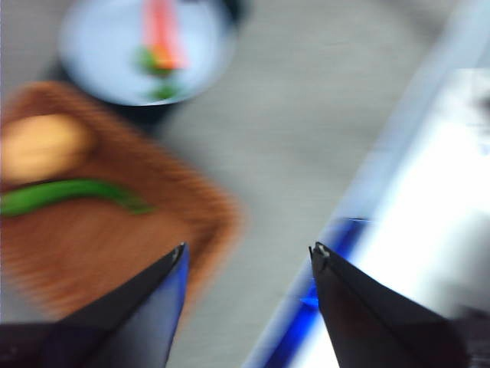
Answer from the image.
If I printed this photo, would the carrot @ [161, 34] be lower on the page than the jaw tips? no
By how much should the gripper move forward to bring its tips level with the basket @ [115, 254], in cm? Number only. 23.0
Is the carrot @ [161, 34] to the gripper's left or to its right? left
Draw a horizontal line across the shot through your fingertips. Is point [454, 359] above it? no
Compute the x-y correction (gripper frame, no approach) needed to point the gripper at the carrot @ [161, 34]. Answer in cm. left: 12.3, up: 9.6
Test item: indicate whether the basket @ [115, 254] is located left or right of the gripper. left
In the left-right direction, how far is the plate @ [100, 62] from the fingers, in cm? left: 19.9
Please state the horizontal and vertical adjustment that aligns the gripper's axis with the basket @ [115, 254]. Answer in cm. left: 15.3, down: 14.2
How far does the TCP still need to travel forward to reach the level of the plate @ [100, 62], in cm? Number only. 37.7
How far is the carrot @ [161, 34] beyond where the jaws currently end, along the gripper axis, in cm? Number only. 41.1
